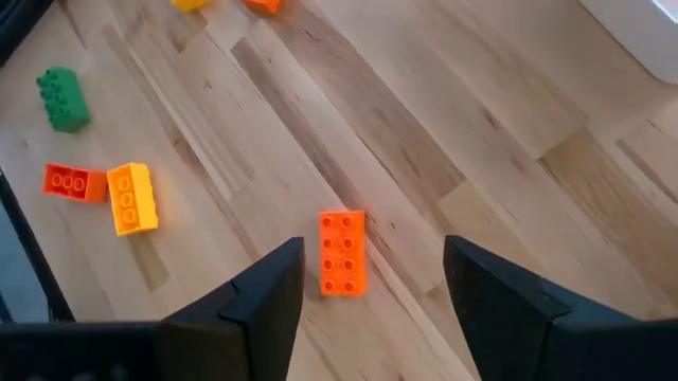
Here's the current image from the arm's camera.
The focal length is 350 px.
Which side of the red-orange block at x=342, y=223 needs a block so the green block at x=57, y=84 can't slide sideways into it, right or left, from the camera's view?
left
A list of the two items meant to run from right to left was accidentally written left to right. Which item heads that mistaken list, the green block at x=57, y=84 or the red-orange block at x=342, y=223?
the green block
